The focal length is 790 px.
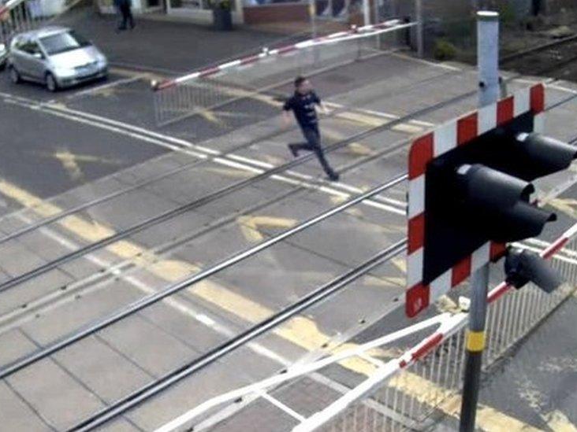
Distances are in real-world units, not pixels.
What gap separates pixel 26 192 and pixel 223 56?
9.81 meters

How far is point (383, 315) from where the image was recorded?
25.9 feet

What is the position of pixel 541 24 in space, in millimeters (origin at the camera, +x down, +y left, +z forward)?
(-5405, -7151, 22266)

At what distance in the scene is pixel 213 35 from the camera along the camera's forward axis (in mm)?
24060

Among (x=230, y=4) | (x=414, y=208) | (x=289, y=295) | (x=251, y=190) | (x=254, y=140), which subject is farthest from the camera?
(x=230, y=4)

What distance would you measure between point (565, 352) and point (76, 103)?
13.2 meters

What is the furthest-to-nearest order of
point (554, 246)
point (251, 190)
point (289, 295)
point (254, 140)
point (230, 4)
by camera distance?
point (230, 4) → point (254, 140) → point (251, 190) → point (289, 295) → point (554, 246)

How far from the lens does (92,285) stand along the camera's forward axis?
8986 mm

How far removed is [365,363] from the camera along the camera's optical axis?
23.5ft

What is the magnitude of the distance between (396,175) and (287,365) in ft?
16.6

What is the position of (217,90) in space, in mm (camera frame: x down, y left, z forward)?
(-2687, 1502, 16936)

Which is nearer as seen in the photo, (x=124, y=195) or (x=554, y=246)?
(x=554, y=246)

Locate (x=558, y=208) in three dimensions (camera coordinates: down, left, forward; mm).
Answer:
(-102, -3490, 10197)

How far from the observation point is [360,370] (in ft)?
23.2

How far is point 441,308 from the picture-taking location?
311 inches

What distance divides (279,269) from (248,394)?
10.2 feet

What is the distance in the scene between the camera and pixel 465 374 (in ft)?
14.7

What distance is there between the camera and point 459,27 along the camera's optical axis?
1968 cm

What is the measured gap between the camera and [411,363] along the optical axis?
5.46 m

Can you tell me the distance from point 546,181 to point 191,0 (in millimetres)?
18417

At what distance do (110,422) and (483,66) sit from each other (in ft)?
14.6

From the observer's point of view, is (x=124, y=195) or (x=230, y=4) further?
(x=230, y=4)

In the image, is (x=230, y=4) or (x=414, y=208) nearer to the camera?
(x=414, y=208)
